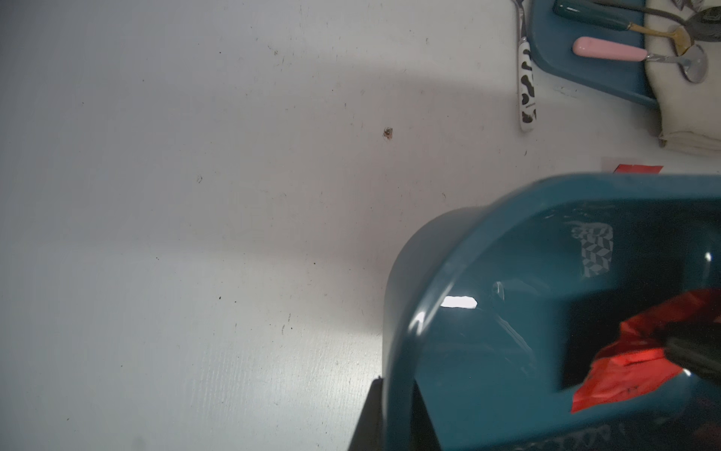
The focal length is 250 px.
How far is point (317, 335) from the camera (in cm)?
21.9
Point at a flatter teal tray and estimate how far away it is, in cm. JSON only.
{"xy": [614, 77], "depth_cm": 27.6}
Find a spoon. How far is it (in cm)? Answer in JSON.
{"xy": [589, 47], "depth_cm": 26.0}
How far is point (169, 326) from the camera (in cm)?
20.0
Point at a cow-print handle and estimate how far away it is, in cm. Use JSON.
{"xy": [527, 93], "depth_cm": 25.5}
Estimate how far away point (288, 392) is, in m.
0.21
